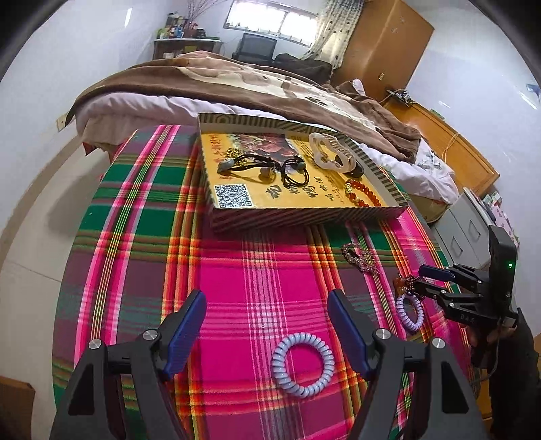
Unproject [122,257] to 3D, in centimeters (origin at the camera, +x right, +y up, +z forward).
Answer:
(-13.1, -1.8, 15.3)

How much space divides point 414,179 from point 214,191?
3.005ft

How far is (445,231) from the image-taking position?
834 mm

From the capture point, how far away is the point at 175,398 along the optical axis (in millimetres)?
102

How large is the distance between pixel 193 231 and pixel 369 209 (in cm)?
21.9

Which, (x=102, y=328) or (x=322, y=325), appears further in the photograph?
(x=322, y=325)

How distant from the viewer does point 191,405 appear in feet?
0.337

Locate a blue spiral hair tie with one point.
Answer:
(303,364)

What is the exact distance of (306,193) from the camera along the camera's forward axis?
275 mm

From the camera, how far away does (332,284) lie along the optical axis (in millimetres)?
203

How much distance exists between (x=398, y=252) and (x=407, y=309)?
0.094 m

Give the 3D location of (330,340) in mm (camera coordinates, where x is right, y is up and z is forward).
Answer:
(56, -93, 164)

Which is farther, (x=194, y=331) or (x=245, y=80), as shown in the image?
(x=245, y=80)

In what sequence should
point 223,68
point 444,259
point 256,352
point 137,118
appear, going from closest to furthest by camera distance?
point 256,352 → point 444,259 → point 137,118 → point 223,68

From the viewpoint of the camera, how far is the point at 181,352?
0.246 feet

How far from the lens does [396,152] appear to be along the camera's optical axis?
0.855m

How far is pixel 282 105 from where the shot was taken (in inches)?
26.94

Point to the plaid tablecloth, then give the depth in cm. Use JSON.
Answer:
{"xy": [236, 270], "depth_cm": 18.2}

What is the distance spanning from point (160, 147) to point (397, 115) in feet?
7.326
